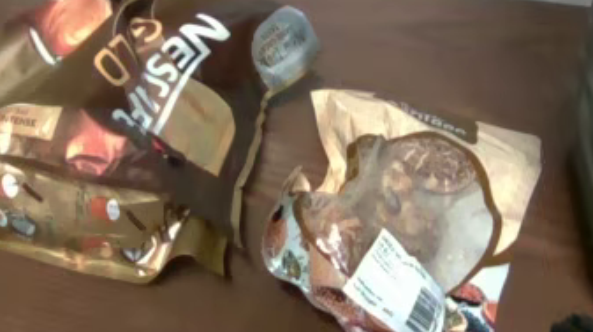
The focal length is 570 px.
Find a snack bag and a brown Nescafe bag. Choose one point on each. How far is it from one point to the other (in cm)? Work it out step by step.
Snack bag: pixel (388, 241), depth ~ 27.7 cm
Brown Nescafe bag: pixel (62, 148), depth ~ 27.0 cm
Gap across the image ~ 16.2 cm
Depth gap = 27.7 - 27.0 = 0.7 cm
Distance = sqrt(gap across the image**2 + depth gap**2) = sqrt(16.2**2 + 0.7**2) = 16.2 cm
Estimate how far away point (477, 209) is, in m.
0.322
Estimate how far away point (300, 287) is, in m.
0.263
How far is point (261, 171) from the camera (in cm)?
36.5
